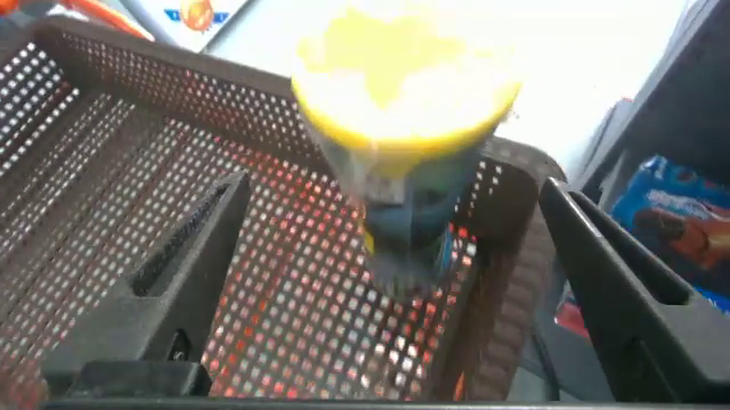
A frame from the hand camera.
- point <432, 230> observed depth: 0.143 meters
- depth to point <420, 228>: 0.137 meters
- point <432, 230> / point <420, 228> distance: 0.009 meters
